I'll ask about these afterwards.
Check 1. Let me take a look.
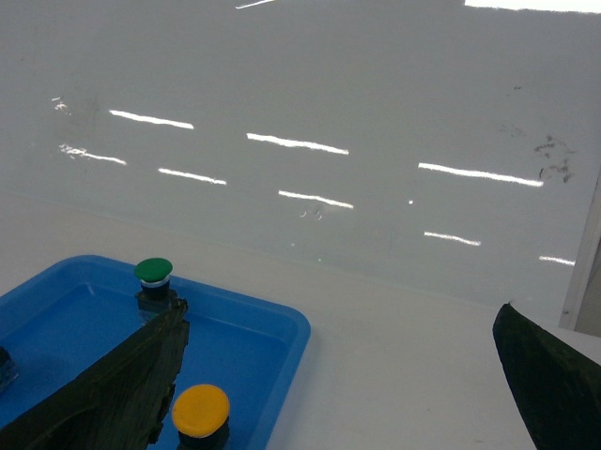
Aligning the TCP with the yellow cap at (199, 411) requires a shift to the left.
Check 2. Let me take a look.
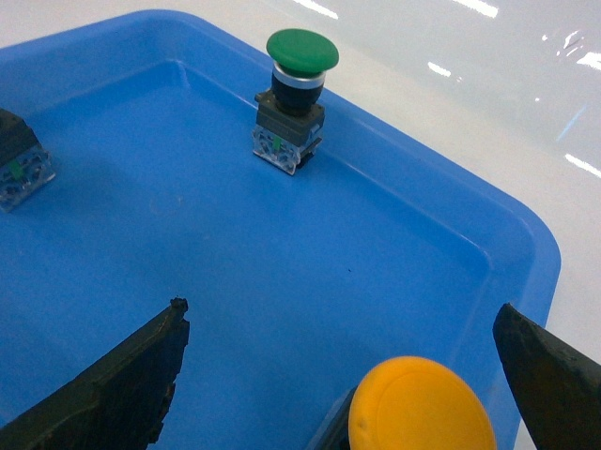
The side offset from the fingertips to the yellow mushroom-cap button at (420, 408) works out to 1.9 cm to the right.
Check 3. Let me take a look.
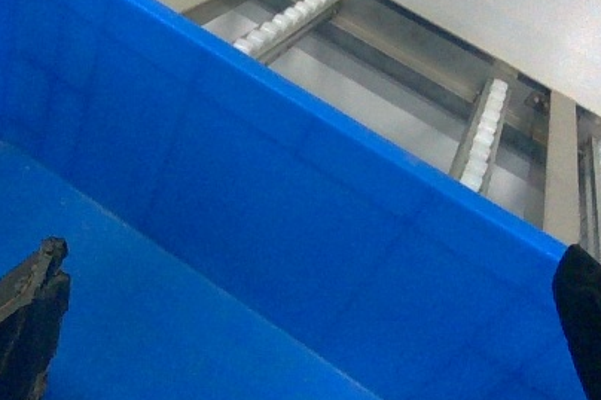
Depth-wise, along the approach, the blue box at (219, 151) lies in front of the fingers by 20.8 cm.
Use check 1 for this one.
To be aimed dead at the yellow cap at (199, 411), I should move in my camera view down.
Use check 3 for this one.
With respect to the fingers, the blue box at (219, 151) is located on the left.
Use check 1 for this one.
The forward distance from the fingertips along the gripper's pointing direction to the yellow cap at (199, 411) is 7.8 cm.
